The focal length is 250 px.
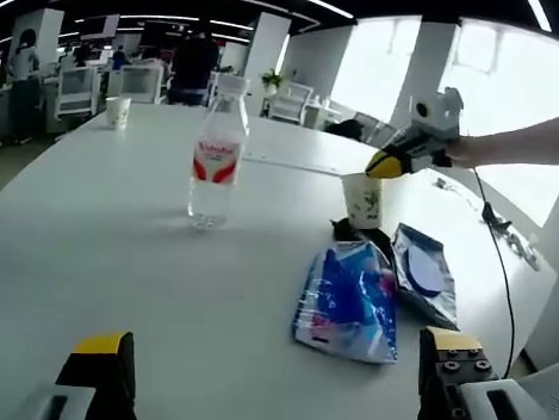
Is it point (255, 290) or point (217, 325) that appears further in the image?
point (255, 290)

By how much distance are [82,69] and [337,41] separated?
4.296 metres

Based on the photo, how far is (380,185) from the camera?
1.136 ft

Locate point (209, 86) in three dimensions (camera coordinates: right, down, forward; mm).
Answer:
(-811, -1476, 2661)

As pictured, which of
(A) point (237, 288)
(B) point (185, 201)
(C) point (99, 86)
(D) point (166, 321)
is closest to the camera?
(D) point (166, 321)

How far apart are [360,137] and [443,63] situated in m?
1.495

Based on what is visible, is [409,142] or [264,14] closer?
[409,142]

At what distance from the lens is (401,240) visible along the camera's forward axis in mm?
384

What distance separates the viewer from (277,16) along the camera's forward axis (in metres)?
4.378

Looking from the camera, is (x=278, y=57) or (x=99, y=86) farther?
(x=278, y=57)

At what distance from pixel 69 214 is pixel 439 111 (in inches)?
20.22

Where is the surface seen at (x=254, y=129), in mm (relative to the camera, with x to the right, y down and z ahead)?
(-84, -279, 840)

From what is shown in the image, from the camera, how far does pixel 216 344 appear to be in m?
0.171

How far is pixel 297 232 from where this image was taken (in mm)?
346

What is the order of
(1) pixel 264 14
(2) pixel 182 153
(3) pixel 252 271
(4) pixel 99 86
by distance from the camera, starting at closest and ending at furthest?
1. (3) pixel 252 271
2. (2) pixel 182 153
3. (4) pixel 99 86
4. (1) pixel 264 14

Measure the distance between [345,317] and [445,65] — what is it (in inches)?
128.46

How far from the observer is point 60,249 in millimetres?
186

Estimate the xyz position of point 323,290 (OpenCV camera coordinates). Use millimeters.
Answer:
(46, 81, 246)

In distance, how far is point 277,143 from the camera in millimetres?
742

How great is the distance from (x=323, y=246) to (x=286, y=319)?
0.139m

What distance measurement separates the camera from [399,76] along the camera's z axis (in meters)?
2.883

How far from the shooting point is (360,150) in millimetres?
1075

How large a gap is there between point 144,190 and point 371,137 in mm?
2517
